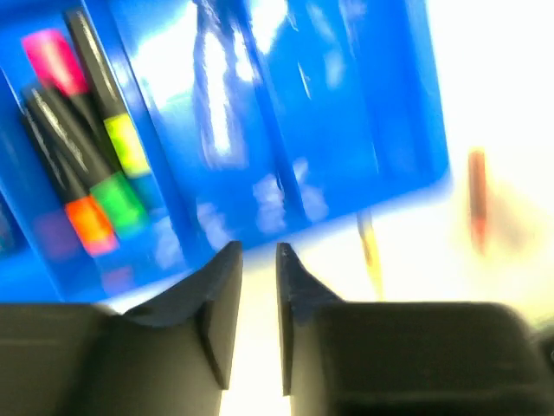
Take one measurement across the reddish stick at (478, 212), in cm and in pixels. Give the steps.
Actual size ~ 9.8 cm
Edges: (476, 149), (480, 250)
Size in the image = sqrt((480 - 476)**2 + (250 - 149)**2) = 101 px
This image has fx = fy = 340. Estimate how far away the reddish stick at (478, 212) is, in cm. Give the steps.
Distance from the camera = focal length * actual size / size in the image = 340 * 9.8 / 101 = 33.0 cm
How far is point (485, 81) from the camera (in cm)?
28.5
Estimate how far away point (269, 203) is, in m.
0.280
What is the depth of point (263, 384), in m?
0.331
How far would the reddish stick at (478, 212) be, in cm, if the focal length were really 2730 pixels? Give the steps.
Distance from the camera = focal length * actual size / size in the image = 2730 * 9.8 / 101 = 264.9 cm
